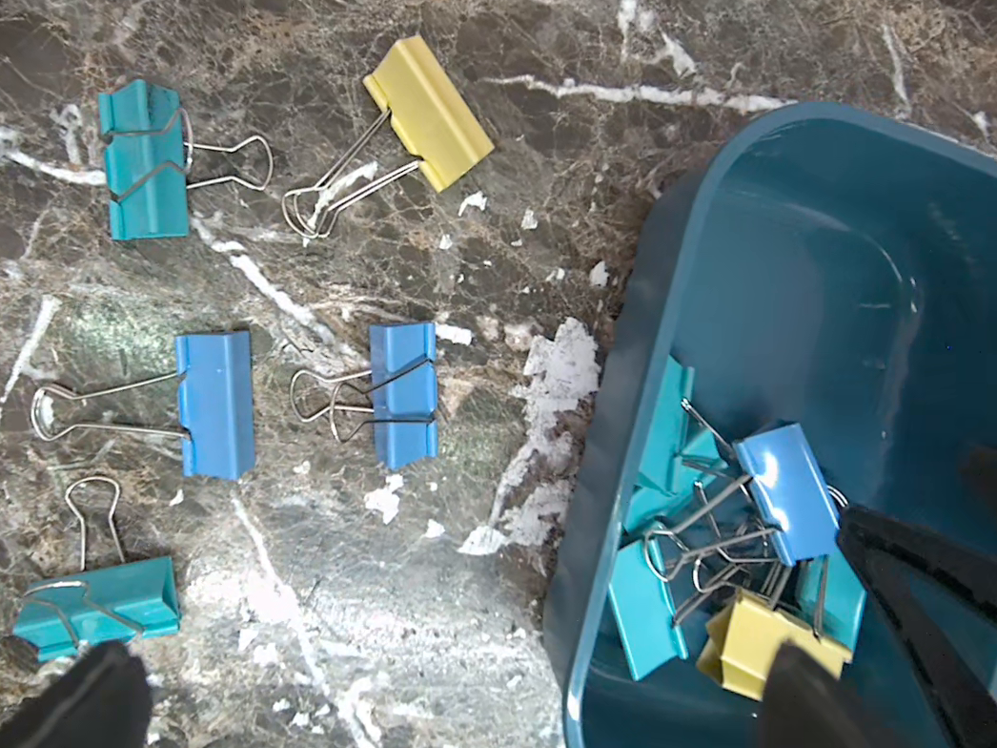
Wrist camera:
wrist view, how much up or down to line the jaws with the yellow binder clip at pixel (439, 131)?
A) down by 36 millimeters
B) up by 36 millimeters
B
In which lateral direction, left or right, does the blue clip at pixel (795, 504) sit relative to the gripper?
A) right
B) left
A
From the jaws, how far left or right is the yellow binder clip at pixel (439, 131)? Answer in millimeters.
Left by 3 millimeters.
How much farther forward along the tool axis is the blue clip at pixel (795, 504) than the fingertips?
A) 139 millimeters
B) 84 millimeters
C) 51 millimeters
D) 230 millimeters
A
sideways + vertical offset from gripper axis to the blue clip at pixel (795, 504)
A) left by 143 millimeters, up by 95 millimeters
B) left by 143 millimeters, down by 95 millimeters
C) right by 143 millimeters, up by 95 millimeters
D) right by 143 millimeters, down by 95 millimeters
D
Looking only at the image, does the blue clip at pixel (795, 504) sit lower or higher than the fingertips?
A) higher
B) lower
A
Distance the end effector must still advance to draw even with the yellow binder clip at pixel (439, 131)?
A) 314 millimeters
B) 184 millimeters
B
